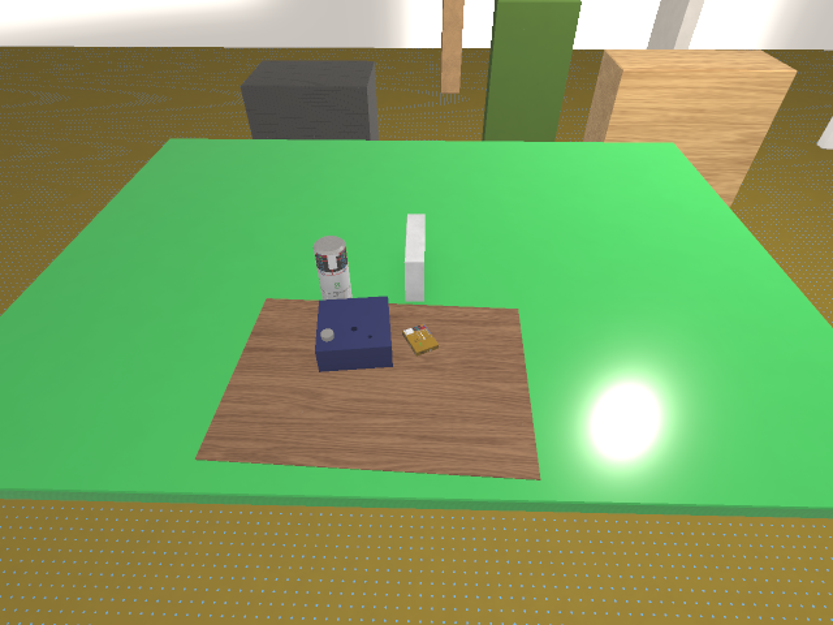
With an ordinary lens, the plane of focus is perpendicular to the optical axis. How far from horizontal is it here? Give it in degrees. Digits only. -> 47
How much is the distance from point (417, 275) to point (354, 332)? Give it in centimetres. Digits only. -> 16.3
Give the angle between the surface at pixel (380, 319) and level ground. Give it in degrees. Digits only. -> 0
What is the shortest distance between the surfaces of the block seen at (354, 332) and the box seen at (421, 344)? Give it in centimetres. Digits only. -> 2.0
